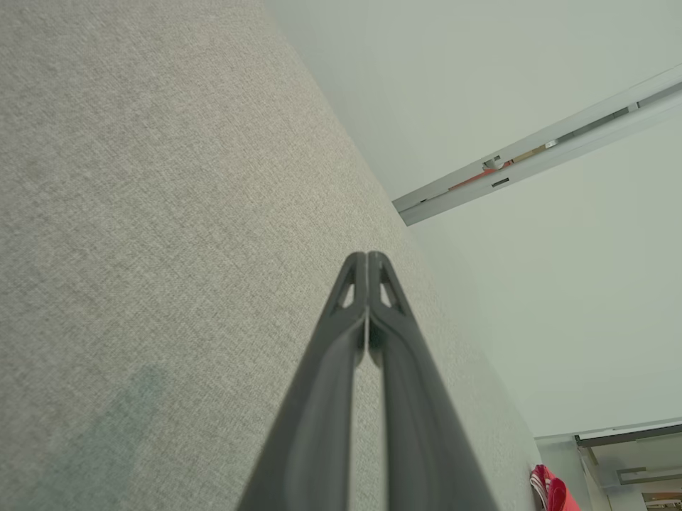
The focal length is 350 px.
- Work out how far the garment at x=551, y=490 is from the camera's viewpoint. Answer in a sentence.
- In camera coordinates, the garment at x=551, y=490 has a depth of 0.482 metres.
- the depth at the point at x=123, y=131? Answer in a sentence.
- The camera sees the point at x=123, y=131 at a depth of 0.171 metres.
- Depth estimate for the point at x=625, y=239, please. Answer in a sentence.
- The distance from the camera to the point at x=625, y=239 comes out to 0.701 metres.
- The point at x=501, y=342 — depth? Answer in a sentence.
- The estimated depth of the point at x=501, y=342 from the camera is 0.939 metres.
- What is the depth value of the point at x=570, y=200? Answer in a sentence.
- The point at x=570, y=200 has a depth from the camera of 0.682 metres.
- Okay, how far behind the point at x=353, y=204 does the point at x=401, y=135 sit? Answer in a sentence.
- The point at x=401, y=135 is farther from the camera than the point at x=353, y=204 by 0.345 metres.
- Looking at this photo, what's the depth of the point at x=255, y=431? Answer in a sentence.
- The estimated depth of the point at x=255, y=431 from the camera is 0.177 metres.
